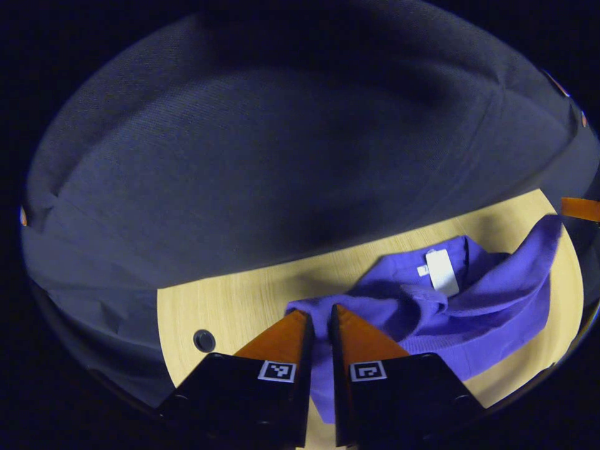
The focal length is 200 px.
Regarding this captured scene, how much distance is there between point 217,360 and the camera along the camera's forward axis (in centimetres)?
6.4

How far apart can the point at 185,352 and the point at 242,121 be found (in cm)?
44.3

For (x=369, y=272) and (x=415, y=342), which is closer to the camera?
(x=415, y=342)

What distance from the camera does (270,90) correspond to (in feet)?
0.25

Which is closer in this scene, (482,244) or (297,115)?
(297,115)

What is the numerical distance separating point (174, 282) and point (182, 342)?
0.476 feet

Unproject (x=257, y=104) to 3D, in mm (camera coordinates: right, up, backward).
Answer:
(-23, 70, -83)

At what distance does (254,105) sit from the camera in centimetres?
8.4

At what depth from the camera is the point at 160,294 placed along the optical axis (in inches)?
14.20

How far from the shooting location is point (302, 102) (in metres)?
0.09

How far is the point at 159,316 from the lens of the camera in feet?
1.08

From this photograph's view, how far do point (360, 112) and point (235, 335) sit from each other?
1.233ft

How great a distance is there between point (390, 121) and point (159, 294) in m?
0.54

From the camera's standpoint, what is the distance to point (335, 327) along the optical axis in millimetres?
108

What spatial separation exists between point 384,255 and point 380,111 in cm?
26.6

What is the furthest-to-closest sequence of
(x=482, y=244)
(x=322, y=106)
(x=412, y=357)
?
(x=482, y=244)
(x=322, y=106)
(x=412, y=357)

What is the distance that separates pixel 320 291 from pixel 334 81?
0.30 metres

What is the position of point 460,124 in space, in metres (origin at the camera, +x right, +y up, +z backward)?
(0.124, 0.094, -0.100)

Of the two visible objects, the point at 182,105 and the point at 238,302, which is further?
the point at 238,302

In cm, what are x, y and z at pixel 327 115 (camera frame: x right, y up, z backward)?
(1.4, 7.0, -9.6)

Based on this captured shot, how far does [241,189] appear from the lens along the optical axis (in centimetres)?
14.1

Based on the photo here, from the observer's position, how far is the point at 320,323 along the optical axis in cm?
12.4

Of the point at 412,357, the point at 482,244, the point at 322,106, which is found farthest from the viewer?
the point at 482,244
